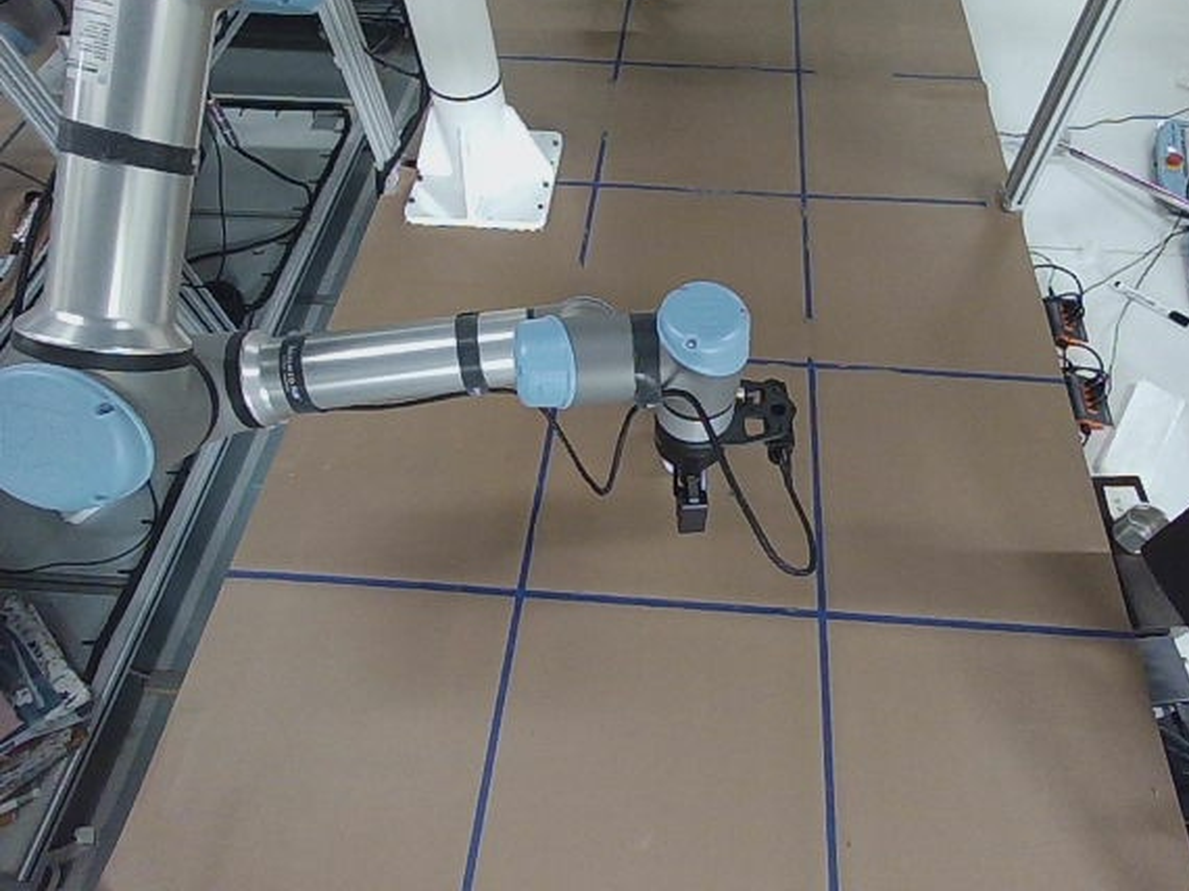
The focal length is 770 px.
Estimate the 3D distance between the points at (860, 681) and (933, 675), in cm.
9.2
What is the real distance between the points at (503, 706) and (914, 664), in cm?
51.5
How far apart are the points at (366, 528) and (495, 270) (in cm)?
50.1
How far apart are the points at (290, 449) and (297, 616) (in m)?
0.260
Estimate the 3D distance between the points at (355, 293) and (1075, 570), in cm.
119.2
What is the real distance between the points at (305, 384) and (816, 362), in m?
0.786
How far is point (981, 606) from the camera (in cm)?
101.6
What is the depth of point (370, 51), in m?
1.296
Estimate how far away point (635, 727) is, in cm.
93.0
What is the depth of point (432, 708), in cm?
94.2
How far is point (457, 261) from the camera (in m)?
1.369
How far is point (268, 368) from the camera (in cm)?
71.6
